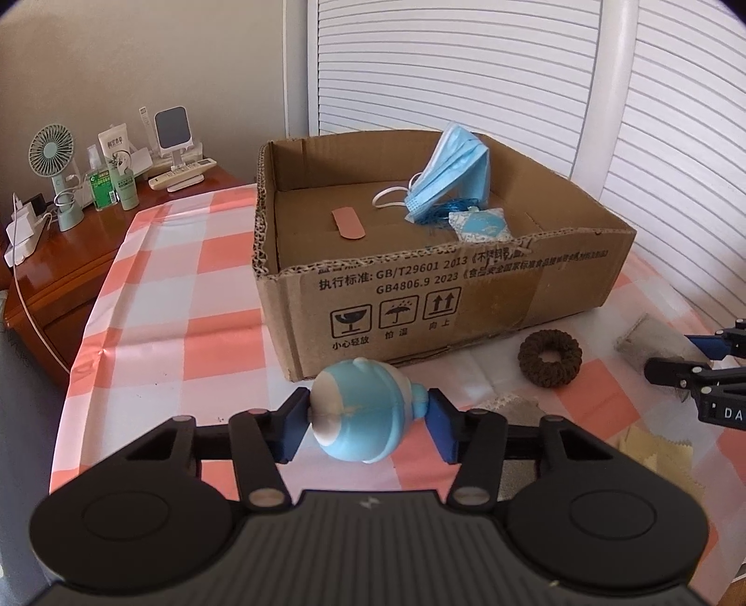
How wide is the soft light-blue round toy, for grasping purposes? A rough figure will do.
=> 4 cm
what depth is the soft light-blue round toy at
A rough figure will do.
=> 13 cm
The small blue sachet — depth? A rough figure will do.
=> 25 cm
Please tell me whether the plaster or the open cardboard box is farther from the camera.
=> The plaster
